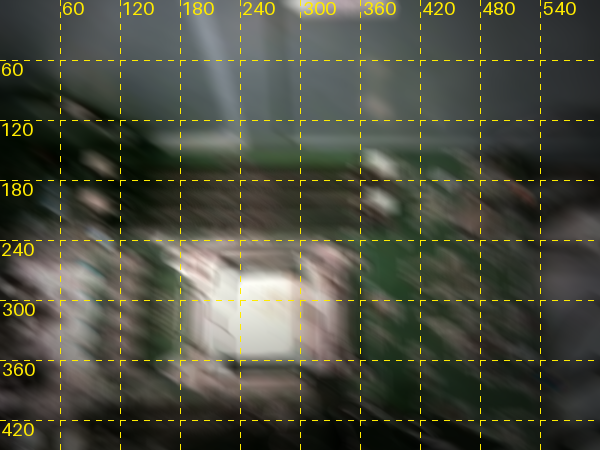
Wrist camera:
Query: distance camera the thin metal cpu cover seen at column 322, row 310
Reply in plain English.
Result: 18.8cm from the camera.
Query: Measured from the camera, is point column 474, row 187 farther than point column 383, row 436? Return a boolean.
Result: true
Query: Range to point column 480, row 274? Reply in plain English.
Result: It's about 20.0cm away.
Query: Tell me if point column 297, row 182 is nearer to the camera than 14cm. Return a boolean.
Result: false
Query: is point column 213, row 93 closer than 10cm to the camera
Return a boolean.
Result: false
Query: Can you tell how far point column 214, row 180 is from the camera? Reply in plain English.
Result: Depth: 20.7cm.
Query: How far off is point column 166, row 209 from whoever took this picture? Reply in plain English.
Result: 20.4cm or so.
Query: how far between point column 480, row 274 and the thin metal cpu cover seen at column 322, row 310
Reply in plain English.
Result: Roughly 8.9cm in a straight line.
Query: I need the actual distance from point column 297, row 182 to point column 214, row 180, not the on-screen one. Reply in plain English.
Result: Looks like 4.7cm.
